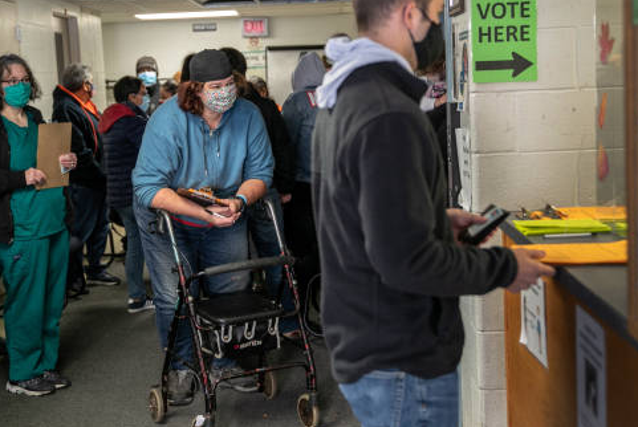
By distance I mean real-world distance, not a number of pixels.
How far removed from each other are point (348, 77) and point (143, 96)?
13.9 feet

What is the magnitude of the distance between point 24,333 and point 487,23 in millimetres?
2576

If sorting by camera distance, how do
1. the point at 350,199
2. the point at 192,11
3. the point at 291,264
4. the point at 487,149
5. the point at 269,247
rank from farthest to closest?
the point at 192,11
the point at 269,247
the point at 291,264
the point at 487,149
the point at 350,199

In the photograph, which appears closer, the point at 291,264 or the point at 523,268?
the point at 523,268

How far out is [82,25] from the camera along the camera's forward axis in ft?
29.4

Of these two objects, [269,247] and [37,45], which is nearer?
[269,247]

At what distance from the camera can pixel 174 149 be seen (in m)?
3.21

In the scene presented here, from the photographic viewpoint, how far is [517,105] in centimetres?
255

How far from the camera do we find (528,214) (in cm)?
236

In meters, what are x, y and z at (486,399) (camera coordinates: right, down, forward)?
(0.57, 0.64, 2.68)

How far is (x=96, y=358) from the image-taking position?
4.27 metres

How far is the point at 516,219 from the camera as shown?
2.31m

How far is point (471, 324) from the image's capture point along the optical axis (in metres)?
2.79

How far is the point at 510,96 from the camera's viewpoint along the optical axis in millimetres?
2546

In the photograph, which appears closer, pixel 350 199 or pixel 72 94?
pixel 350 199

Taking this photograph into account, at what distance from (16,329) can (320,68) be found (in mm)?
2136

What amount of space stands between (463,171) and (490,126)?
244 millimetres

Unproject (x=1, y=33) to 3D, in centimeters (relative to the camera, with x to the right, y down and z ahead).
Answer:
(-280, -159, 676)

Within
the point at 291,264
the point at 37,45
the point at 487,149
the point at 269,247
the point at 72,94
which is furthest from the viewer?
the point at 37,45

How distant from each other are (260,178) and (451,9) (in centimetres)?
115

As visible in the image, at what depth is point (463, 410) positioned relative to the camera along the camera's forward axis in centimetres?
299

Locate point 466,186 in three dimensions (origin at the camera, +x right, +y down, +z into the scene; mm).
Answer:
(516, -96, 2723)

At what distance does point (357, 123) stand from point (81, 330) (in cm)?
384
